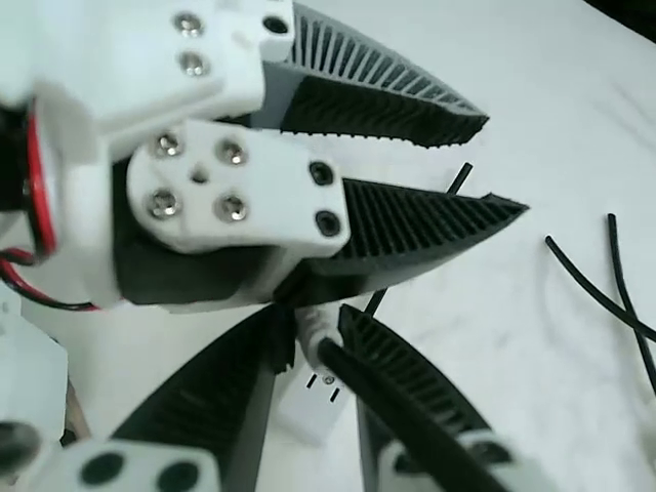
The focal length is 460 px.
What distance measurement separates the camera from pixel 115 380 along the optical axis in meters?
0.21

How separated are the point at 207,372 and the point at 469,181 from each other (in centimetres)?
23.8

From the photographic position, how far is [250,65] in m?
0.09

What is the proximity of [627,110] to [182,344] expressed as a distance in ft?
1.15

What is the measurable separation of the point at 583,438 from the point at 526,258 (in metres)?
0.10

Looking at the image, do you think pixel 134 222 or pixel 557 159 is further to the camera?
pixel 557 159

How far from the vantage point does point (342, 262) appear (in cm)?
8.6

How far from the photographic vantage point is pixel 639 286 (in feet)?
0.85

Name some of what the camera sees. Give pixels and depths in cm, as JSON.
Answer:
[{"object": "white outlet socket", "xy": [312, 400], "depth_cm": 21.2}]

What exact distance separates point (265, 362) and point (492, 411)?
0.15 metres

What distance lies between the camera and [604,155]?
1.044 ft

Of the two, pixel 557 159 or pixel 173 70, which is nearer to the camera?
pixel 173 70

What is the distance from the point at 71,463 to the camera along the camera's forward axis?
6.8 centimetres

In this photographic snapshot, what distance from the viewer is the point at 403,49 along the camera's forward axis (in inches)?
14.90

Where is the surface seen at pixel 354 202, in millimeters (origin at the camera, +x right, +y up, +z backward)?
(3, 9, -94)

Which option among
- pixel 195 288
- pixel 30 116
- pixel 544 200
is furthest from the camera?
pixel 544 200

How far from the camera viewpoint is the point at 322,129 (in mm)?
122

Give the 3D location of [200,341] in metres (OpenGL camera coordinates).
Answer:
(-0.068, -0.047, -0.227)
